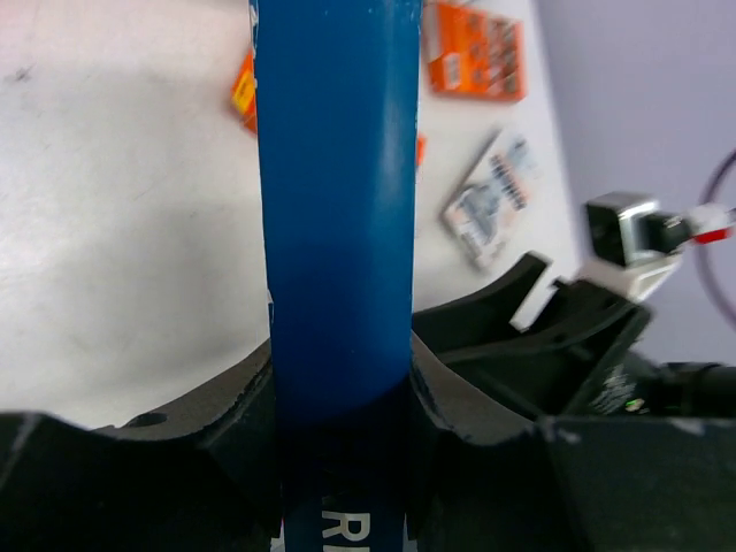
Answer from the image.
1. distance from camera to point (69, 374) (cm)? Digits only.
28.6
2. distance from camera to point (98, 21) (cm)? Digits only.
31.4
3. distance from camera to point (687, 82) (cm)? Digits only.
63.2
4. distance from camera to point (581, 352) (cm)? Digits only.
23.5
5. distance from camera to point (460, 345) (cm)? Digits only.
31.9
6. distance from camera to point (565, 328) (cm)? Digits only.
24.1
